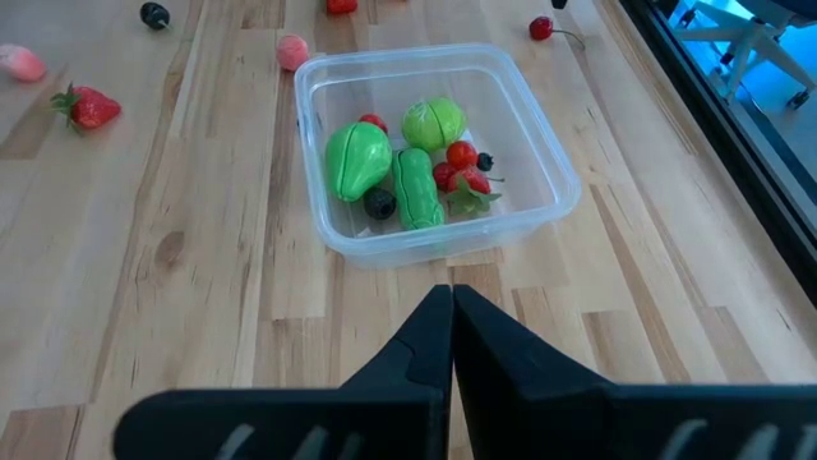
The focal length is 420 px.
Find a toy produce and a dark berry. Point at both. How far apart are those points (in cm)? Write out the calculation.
Toy produce: at (359, 148), depth: about 30.2 cm
Dark berry: at (378, 199), depth: about 31.5 cm
Offset across the image: about 3.8 cm
Depth offset = 31.5 - 30.2 = 1.3 cm
Straight-line distance = sqrt(offset across the image^2 + depth offset^2) = sqrt(3.8^2 + 1.3^2) = 4.0 cm
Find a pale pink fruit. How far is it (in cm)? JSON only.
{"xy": [21, 61], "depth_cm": 35.2}
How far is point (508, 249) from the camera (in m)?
0.32
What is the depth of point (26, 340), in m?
0.26
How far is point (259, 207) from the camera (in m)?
0.32
